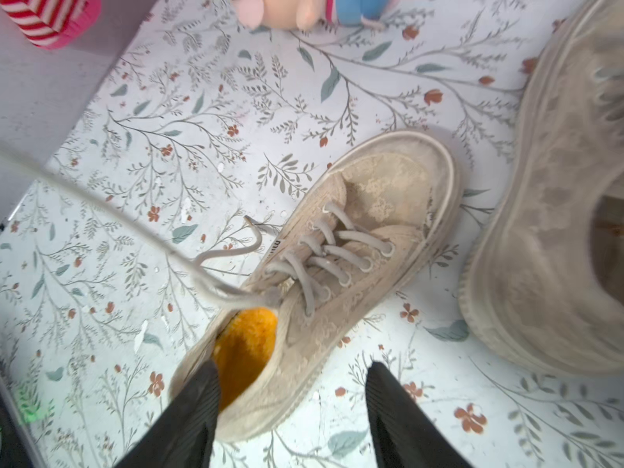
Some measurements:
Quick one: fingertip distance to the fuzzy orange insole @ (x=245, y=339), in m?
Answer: 0.102
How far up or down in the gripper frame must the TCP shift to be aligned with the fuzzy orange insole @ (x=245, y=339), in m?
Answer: 0.062 down
